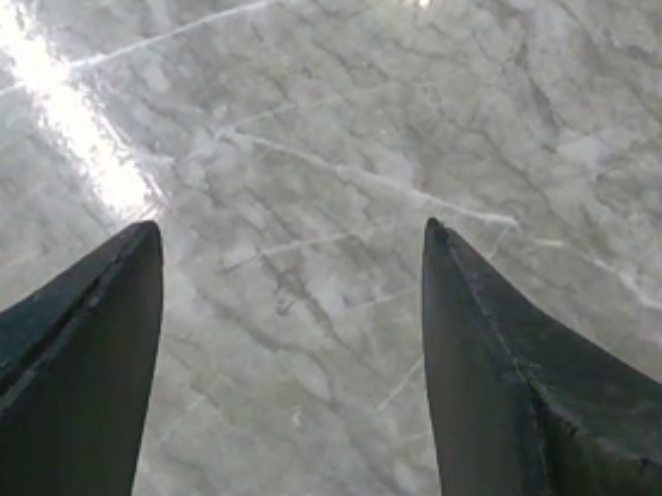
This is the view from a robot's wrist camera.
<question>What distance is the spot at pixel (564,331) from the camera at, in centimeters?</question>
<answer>10cm</answer>
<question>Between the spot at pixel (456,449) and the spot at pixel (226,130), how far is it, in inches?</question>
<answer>8in</answer>
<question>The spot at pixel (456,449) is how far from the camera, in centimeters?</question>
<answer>12cm</answer>
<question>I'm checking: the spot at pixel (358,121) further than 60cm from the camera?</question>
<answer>No</answer>
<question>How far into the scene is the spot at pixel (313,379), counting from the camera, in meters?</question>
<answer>0.29m</answer>
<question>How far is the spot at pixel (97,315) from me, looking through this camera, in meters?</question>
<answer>0.11m</answer>
